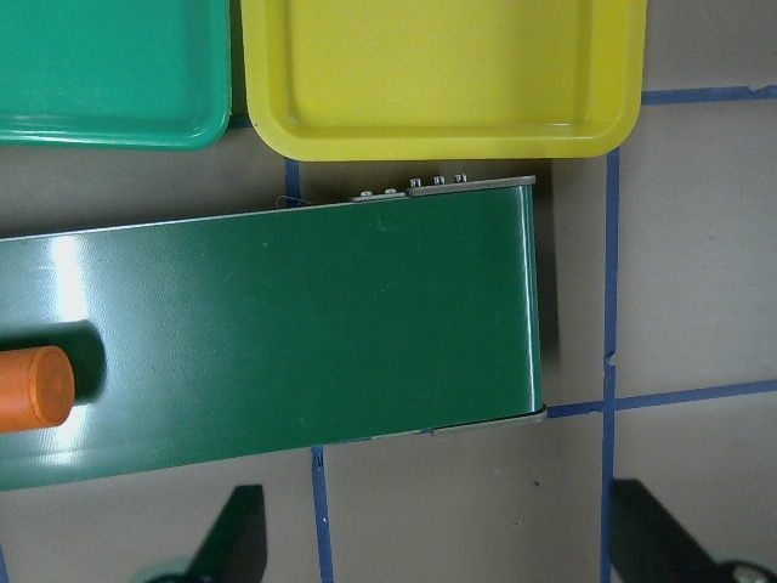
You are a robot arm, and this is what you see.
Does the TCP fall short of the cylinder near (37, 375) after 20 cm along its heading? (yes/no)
no
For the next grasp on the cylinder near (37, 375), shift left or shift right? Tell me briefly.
The lateral correction needed for the cylinder near (37, 375) is to the left.
